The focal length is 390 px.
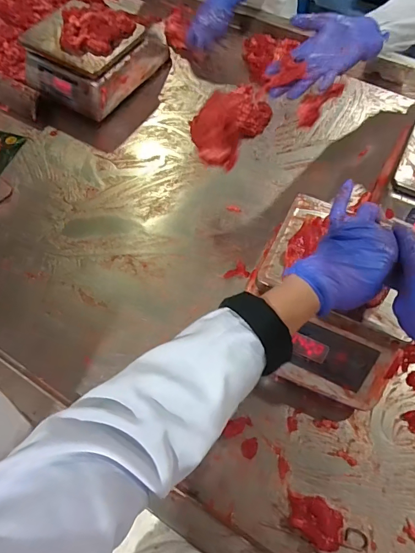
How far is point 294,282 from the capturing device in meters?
0.379

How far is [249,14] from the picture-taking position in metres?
0.978

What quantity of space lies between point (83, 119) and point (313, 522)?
0.867 meters

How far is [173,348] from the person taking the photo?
0.325 m

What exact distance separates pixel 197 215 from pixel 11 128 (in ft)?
1.566

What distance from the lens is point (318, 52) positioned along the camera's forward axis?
62.8 cm

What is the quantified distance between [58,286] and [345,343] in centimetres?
48.1

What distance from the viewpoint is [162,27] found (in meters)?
1.052

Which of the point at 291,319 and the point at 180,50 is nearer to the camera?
the point at 291,319

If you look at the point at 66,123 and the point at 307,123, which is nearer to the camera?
the point at 307,123

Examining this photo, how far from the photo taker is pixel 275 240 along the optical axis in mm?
554

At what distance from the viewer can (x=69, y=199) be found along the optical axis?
78.7 cm

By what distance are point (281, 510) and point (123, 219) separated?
55.7 cm

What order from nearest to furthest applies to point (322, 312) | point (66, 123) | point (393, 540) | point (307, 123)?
point (322, 312) < point (393, 540) < point (307, 123) < point (66, 123)

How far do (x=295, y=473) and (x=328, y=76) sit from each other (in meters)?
0.597

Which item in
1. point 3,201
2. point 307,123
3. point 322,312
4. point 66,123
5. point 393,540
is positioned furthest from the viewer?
point 66,123

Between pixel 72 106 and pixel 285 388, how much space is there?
0.736m

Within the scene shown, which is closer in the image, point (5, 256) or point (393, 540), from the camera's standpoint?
point (393, 540)

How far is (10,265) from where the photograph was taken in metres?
0.705

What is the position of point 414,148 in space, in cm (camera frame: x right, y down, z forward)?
(36.2, -22.3, 68.8)

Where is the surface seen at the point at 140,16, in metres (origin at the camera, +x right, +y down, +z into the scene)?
(-0.179, -0.688, 1.056)

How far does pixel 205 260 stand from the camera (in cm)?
72.2

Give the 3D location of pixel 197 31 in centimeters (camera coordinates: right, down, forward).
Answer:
(-2.3, -56.9, 92.3)
